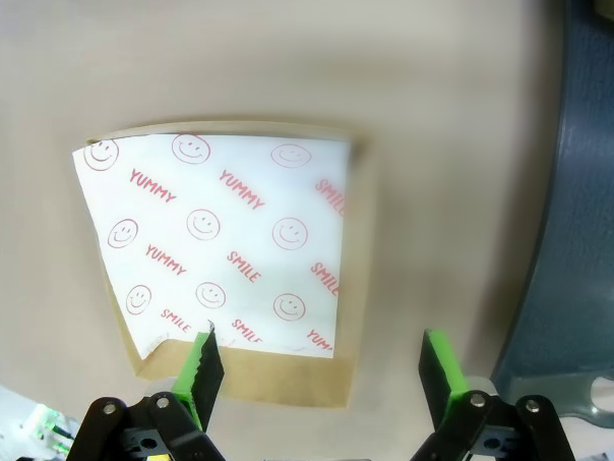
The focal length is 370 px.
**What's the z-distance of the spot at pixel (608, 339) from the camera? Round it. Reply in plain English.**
Looks like 18 centimeters.

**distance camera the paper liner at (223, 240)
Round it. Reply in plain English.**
Its depth is about 19 centimeters.

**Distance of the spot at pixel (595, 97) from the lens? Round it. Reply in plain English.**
Somewhere near 13 centimeters.

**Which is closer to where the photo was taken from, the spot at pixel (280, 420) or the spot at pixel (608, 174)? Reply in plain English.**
The spot at pixel (608, 174) is closer.

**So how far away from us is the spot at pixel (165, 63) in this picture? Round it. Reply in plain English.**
Close to 16 centimeters.

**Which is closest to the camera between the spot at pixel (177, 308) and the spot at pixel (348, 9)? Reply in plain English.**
The spot at pixel (348, 9) is closest.

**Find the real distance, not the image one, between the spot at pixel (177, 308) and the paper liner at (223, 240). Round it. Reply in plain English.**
Around 6 centimeters, point to point.

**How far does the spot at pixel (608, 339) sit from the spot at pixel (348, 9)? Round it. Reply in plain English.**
About 26 centimeters, straight-line.

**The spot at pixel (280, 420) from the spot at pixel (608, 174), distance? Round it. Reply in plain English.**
Best guess: 26 centimeters.

